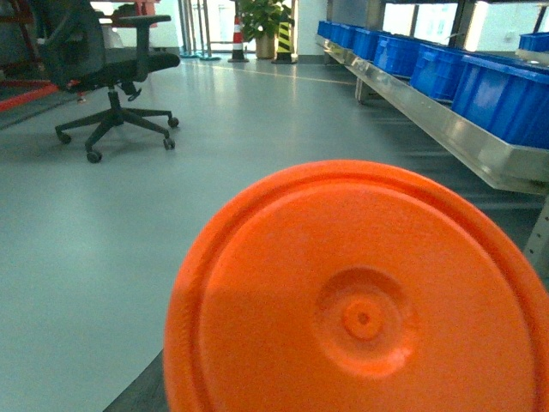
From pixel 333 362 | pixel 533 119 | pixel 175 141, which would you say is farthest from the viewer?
pixel 175 141

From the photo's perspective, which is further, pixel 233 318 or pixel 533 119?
pixel 533 119

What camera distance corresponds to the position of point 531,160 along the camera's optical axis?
2.617 feet

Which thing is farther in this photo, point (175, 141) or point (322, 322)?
point (175, 141)

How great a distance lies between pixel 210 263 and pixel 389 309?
4.6 cm

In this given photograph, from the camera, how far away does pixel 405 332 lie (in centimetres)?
8.4

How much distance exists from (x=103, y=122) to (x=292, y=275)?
75.23 inches

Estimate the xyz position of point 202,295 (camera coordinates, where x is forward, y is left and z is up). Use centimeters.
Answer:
(8.3, 1.9, -2.0)

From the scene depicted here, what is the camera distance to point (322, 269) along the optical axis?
84mm

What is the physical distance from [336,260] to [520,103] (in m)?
0.936

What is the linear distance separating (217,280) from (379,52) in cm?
192.1

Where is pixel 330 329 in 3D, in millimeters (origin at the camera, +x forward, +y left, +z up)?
(83, -12, -28)

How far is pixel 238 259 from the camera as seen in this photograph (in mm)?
84

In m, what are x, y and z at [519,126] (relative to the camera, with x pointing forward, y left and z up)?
(0.812, -0.565, 0.207)

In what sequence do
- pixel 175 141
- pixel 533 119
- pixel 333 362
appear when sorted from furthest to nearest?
pixel 175 141, pixel 533 119, pixel 333 362

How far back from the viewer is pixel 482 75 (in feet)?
3.065

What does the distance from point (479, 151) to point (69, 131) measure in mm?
2085

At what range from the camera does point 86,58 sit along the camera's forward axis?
1467mm

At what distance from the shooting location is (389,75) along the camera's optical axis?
1.554m

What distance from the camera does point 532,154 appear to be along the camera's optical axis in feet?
2.584

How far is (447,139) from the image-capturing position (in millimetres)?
1043

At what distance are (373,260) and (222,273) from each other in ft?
0.122

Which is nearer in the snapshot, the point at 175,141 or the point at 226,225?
the point at 226,225
